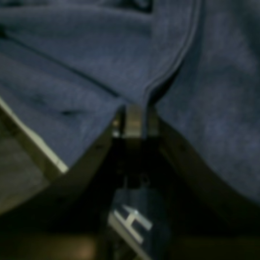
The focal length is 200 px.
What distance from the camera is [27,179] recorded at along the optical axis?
74.74 inches

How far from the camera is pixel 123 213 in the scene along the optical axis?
0.532 ft

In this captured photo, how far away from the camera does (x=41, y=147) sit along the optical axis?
27.0 cm

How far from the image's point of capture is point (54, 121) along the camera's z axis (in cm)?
22.9

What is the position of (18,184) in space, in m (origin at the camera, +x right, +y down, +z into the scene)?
(-0.997, 0.492, 1.824)

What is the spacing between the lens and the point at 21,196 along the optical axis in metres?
1.71

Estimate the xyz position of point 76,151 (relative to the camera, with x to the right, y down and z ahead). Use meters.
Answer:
(-0.050, 0.020, 0.188)

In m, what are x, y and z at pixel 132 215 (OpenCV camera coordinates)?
(0.002, 0.066, 0.154)

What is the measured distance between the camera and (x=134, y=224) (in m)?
0.15

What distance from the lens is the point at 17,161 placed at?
2.11 m

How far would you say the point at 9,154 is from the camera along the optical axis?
85.50 inches

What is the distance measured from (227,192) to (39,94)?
206 millimetres

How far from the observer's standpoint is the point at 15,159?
6.969 feet
